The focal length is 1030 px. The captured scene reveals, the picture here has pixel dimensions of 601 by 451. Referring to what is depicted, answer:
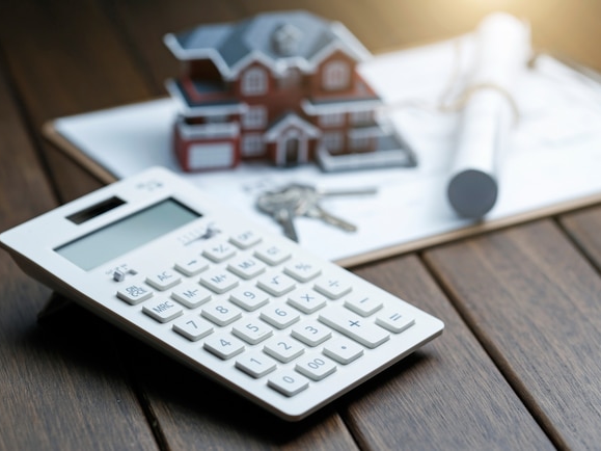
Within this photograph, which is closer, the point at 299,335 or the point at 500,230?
the point at 299,335

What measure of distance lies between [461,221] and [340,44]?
0.17m

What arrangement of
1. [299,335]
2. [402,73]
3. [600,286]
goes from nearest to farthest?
[299,335], [600,286], [402,73]

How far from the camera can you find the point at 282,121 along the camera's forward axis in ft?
2.61

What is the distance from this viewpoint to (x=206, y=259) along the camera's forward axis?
2.03ft

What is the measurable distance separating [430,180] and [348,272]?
202 millimetres

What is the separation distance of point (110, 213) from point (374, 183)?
226 millimetres

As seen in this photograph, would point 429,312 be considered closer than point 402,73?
Yes

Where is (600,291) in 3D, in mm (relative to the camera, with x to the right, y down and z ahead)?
(191, 42, 659)

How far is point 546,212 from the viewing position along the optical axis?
0.75 m

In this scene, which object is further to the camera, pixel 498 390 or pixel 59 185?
pixel 59 185

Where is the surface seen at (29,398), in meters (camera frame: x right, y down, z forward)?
(-0.14, 0.09, 0.55)

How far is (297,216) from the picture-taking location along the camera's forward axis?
738mm

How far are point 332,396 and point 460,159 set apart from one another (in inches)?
10.8

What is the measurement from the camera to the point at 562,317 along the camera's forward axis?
0.63 m

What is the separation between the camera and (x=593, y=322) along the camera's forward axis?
0.63 metres

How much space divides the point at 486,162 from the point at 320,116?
14 centimetres

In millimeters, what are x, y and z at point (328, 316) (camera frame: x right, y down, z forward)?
(16, 51, 575)

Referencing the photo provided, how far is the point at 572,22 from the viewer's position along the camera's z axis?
1059mm

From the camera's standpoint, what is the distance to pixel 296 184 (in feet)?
2.55

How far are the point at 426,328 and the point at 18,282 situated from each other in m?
0.26

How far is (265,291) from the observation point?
0.60 meters

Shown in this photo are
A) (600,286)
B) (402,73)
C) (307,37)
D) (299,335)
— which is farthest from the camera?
(402,73)
